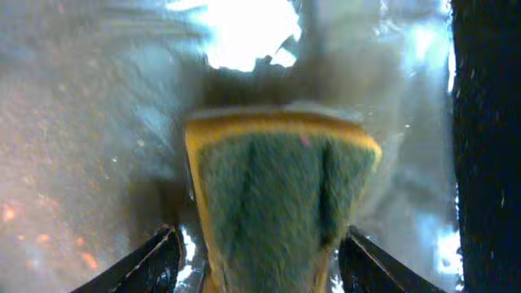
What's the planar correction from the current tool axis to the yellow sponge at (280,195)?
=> right by 6 mm; up by 28 mm
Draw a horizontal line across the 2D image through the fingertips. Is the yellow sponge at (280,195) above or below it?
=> above
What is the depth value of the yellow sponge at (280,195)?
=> approximately 74 mm
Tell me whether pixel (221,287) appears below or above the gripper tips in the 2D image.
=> below
